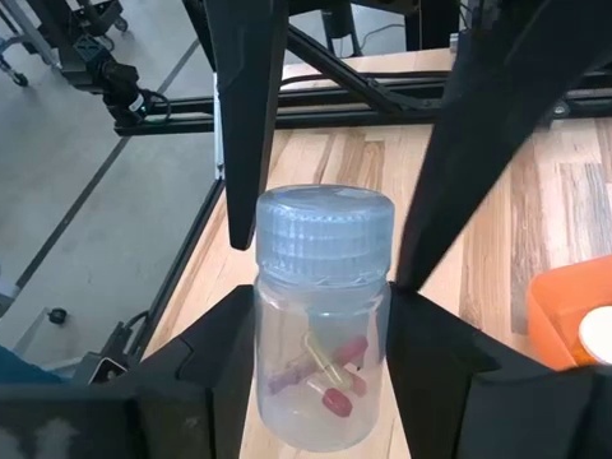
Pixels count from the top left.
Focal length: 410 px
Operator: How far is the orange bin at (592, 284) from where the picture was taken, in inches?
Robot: 12.7 inches
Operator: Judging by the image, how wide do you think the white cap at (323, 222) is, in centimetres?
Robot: 3.1 centimetres
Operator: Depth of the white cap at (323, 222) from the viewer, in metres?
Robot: 0.085 metres
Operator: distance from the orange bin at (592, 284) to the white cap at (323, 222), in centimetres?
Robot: 34.4 centimetres
